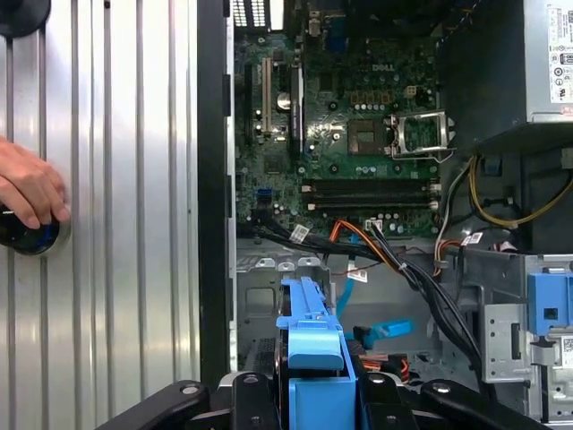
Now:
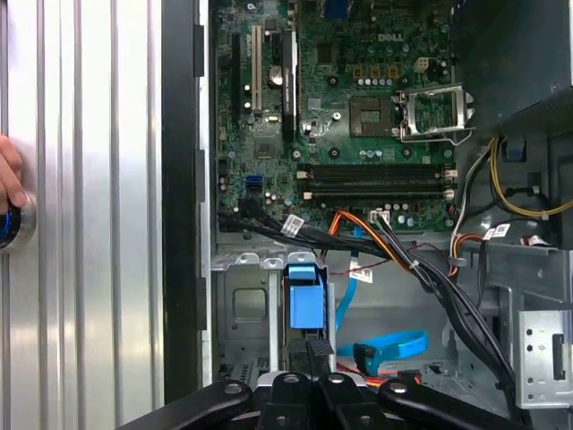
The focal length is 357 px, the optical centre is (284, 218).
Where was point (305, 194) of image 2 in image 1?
[309, 206]
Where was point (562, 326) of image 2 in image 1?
[519, 317]
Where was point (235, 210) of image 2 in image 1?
[248, 219]
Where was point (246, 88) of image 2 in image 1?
[257, 112]
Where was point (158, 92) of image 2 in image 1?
[178, 114]
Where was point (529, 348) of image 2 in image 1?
[492, 334]
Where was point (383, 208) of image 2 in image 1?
[377, 217]
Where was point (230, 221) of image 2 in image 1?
[244, 229]
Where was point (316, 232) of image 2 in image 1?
[319, 239]
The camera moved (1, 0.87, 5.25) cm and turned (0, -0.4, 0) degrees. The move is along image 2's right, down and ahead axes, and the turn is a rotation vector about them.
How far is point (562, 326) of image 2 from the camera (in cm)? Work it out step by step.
Same point in image 1: (519, 317)
Lens distortion: small
Corrected for the turn = (519, 317) rotated by (0, 0.4, 0) degrees = (523, 317)
Disparity in x = 523 - 562 = -39 px
Pixels from centre = 523 - 284 = 239 px
Depth = (focal length * move right - pixels from centre * move ahead) / disparity = (357 * 1 - 239 * 5.25) / (-39) = (357 - 1254.75) / (-39) = -897.75 / (-39) = 23.0 cm
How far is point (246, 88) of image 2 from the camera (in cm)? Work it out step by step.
Same point in image 1: (257, 112)
Lens distortion: small
Corrected for the turn = (257, 112) rotated by (0, 0.4, 0) degrees = (260, 112)
Disparity in y = 112 - 88 = 24 px
Pixels from centre = 112 - 218 = -106 px
Depth = (focal length * move down - pixels from centre * move ahead) / disparity = (357 * 0.87 - (-106) * 5.25) / 24 = (310.59 - (-556.5)) / 24 = 867.09 / 24 = 36.1 cm
